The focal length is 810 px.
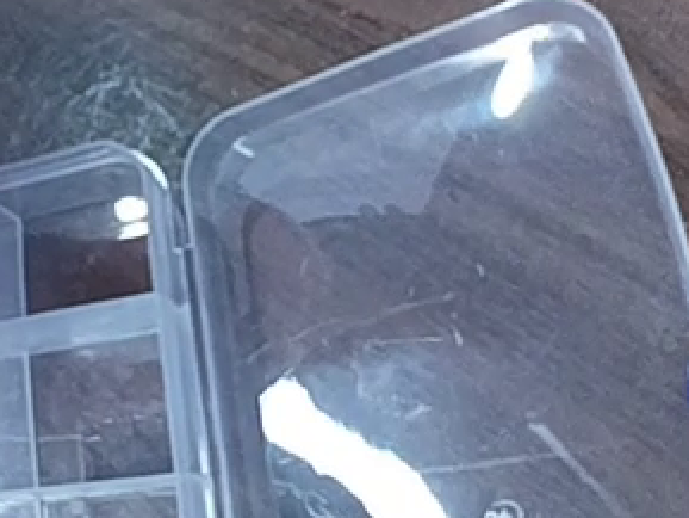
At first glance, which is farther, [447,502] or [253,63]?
[253,63]

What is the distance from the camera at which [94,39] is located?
14.5 centimetres

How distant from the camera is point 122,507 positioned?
11.8cm

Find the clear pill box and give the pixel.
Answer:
[39, 452]

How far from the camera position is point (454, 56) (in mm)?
134

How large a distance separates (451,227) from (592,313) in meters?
0.026

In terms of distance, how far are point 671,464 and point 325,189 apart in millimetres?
69

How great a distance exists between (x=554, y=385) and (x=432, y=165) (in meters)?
0.039

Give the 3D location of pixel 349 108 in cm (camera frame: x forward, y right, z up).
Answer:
(13.4, 0.1, 2.5)

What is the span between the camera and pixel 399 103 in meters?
0.133

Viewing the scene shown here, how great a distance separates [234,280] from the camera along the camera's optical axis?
12.8 centimetres

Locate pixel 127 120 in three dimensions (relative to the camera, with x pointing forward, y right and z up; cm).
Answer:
(13.9, -3.8, 2.5)

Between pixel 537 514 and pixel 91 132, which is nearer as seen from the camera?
pixel 537 514

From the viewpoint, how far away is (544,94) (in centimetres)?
13.0

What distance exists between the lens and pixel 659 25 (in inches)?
5.19

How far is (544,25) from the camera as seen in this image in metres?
0.134

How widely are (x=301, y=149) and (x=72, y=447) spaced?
6.1 cm
